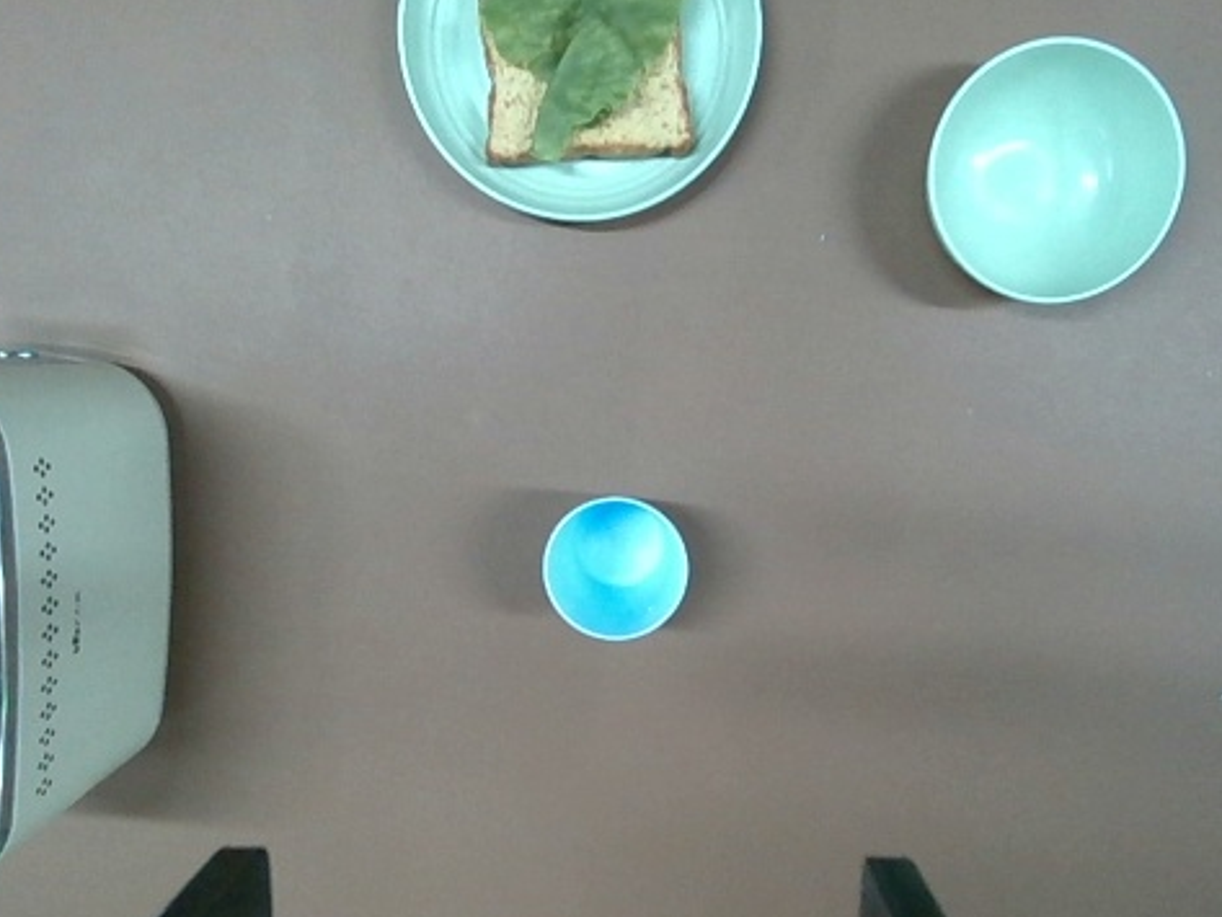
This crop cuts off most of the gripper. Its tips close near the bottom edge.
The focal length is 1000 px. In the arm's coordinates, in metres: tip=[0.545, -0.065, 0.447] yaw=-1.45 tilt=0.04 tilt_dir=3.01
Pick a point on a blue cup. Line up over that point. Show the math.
Blue cup: pixel (613, 559)
Spot straight below the gripper: (621, 543)
Gap right in the picture ≈ -0.005 m
Gap up in the picture ≈ -0.009 m
Picture right, in the arm's axes = (cos(yaw), sin(yaw)) = (cos(-1.45), sin(-1.45)) = (0.121, -0.993)
Picture up, in the arm's axes = (-sin(yaw), cos(yaw)) = (0.993, 0.121)
Move = gap right × picture right + gap up × picture up = -0.005 × (0.121, -0.993) + (-0.009) × (0.993, 0.121) = (-0.010, 0.004) m
New position = tip + move = (0.545, -0.065) + (-0.010, 0.004) = (0.535, -0.061) m
Distance to move = √((-0.010)² + 0.004²) = 0.011 m
Lined up already (within 0.02 m)? 0.011 < 0.02, so yes
